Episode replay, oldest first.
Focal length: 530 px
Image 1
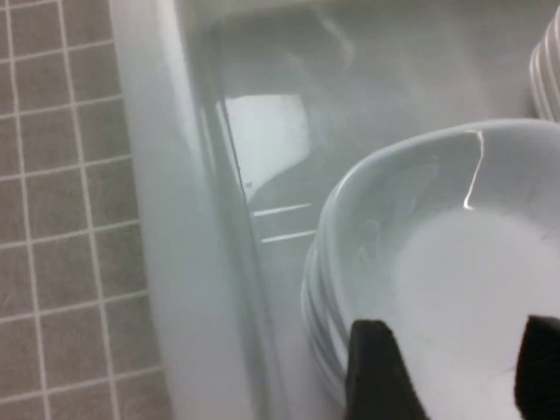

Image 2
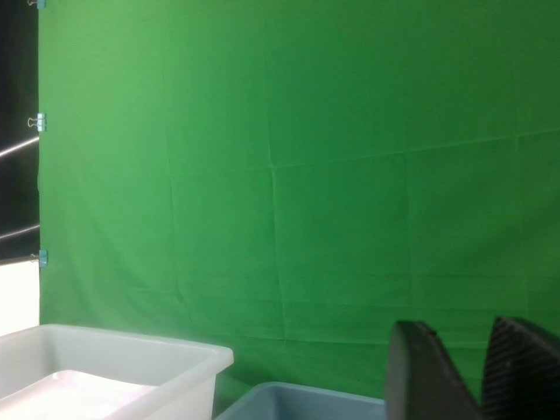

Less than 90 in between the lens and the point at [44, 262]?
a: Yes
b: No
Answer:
a
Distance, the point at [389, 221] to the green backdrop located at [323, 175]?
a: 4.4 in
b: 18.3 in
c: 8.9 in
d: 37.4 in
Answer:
a
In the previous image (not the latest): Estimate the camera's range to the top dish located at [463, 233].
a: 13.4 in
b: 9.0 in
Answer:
b
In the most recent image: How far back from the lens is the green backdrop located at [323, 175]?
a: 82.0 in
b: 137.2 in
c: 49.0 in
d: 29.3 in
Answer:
d
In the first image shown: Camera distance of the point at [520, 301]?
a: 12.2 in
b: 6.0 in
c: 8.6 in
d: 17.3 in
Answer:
c
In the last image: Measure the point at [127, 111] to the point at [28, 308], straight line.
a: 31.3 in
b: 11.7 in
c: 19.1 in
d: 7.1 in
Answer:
c
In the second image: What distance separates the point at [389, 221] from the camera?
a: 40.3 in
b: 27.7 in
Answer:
b
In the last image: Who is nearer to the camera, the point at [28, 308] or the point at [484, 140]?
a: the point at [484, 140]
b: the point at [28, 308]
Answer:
a
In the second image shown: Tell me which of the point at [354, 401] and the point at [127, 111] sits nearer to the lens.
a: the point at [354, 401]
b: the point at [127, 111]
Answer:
a
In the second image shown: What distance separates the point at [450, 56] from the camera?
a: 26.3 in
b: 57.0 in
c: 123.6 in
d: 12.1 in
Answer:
a
